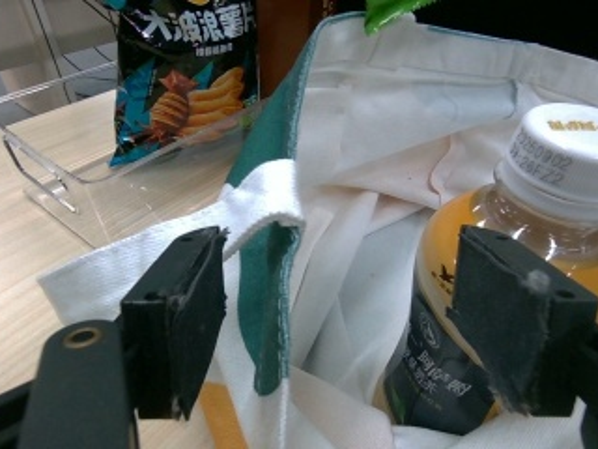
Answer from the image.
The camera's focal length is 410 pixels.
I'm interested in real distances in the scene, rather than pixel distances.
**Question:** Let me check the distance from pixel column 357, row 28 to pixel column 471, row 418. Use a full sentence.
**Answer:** The vector from pixel column 357, row 28 to pixel column 471, row 418 has a length of 18.1 centimeters.

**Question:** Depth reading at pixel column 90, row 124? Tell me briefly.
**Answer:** The depth at pixel column 90, row 124 is 43.3 centimeters.

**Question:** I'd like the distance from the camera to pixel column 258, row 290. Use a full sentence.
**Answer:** The distance between the lens and pixel column 258, row 290 is 12.8 centimeters.

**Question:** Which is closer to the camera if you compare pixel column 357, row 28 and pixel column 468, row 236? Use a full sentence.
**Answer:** Between pixel column 357, row 28 and pixel column 468, row 236, the one closer to the camera is pixel column 468, row 236.

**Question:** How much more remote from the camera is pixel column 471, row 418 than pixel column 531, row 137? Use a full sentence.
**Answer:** Compared with pixel column 531, row 137, pixel column 471, row 418 is farther from the lens by 5.0 centimeters.

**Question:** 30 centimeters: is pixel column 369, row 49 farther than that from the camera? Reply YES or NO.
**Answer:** NO

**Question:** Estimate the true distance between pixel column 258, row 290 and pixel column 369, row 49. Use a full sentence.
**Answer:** The vector from pixel column 258, row 290 to pixel column 369, row 49 has a length of 15.5 centimeters.

